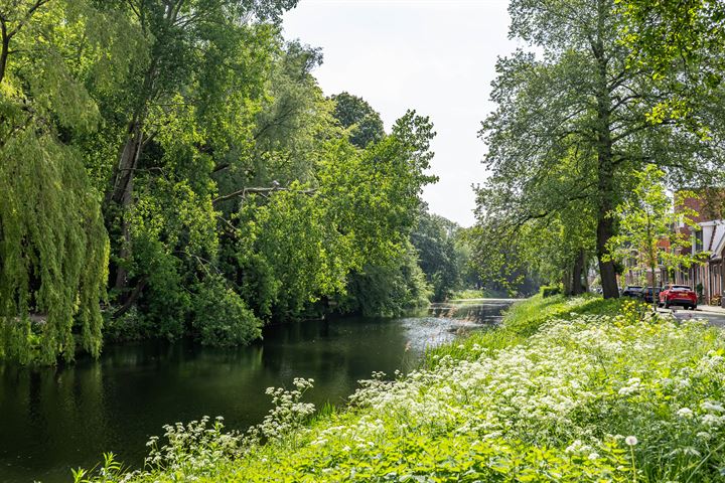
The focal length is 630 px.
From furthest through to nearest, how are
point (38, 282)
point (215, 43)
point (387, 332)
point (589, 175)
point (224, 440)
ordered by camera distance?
1. point (387, 332)
2. point (589, 175)
3. point (215, 43)
4. point (38, 282)
5. point (224, 440)

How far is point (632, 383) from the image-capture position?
527 cm

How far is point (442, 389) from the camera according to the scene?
21.7 feet

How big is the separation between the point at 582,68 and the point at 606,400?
19.0m

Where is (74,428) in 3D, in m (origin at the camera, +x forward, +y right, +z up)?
(11.88, -5.45, -3.53)

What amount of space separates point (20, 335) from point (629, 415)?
1020 cm

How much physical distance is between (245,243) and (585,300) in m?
17.3

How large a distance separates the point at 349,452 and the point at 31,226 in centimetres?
806

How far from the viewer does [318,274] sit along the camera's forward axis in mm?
22719

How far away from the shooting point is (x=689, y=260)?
61.2 ft

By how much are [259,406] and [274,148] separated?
17.3 metres

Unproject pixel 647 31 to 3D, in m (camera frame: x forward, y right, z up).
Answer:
(9.04, 4.10, 3.02)

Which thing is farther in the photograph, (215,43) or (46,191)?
(215,43)

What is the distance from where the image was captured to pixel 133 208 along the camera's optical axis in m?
22.0

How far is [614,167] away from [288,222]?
12.3 m

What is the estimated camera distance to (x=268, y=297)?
26.3 meters

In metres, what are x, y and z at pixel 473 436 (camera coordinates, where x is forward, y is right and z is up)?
(5.10, 0.90, -1.58)

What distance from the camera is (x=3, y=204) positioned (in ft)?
35.5

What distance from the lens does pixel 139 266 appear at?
24172 mm

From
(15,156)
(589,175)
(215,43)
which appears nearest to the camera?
(15,156)

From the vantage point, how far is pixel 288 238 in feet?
72.1

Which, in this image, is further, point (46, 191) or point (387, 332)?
point (387, 332)

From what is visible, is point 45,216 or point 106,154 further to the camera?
point 106,154
